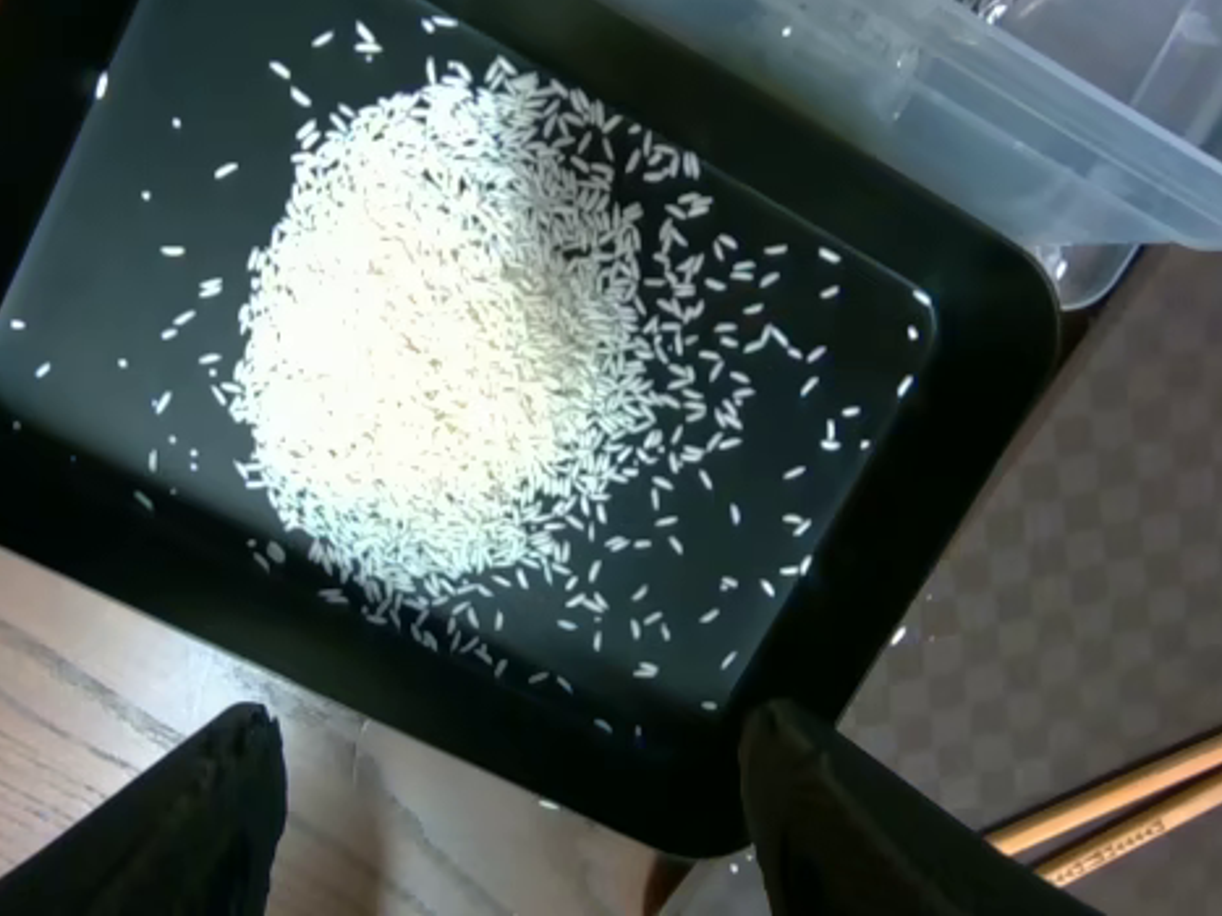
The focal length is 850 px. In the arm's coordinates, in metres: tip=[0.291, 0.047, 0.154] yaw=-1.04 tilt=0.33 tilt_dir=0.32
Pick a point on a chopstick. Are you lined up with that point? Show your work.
Chopstick: pixel (1108, 851)
Going straight down, the gripper lands at: (462, 485)
Offset right in the picture ≈ 0.223 m
Offset up in the picture ≈ -0.128 m
Picture right, in the arm's axes = (cos(yaw), sin(yaw)) = (cos(-1.04), sin(-1.04)) = (0.506, -0.862)
Picture up, in the arm's axes = (-sin(yaw), cos(yaw)) = (0.862, 0.506)
Move = offset right × picture right + offset up × picture up = 0.223 × (0.506, -0.862) + (-0.128) × (0.862, 0.506) = (0.003, -0.257) m
New position = tip + move = (0.291, 0.047) + (0.003, -0.257) = (0.294, -0.210) m
Length of the move = √(0.003² + (-0.257)²) = 0.257 m
Lined up (within 0.02 m)? 0.257 ≥ 0.02, so no
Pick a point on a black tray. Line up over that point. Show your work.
Black tray: pixel (32, 485)
Going straight down, the gripper lands at: (462, 485)
Offset right in the picture ≈ -0.125 m
Offset up in the picture ≈ 0.001 m
Picture right, in the arm's axes = (cos(yaw), sin(yaw)) = (cos(-1.04), sin(-1.04)) = (0.506, -0.862)
Picture up, in the arm's axes = (-sin(yaw), cos(yaw)) = (0.862, 0.506)
Move = offset right × picture right + offset up × picture up = -0.125 × (0.506, -0.862) + 0.001 × (0.862, 0.506) = (-0.062, 0.108) m
New position = tip + move = (0.291, 0.047) + (-0.062, 0.108) = (0.229, 0.155) m
Length of the move = √((-0.062)² + 0.108²) = 0.125 m
Lined up before moving (within 0.02 m)? 0.125 ≥ 0.02, so no
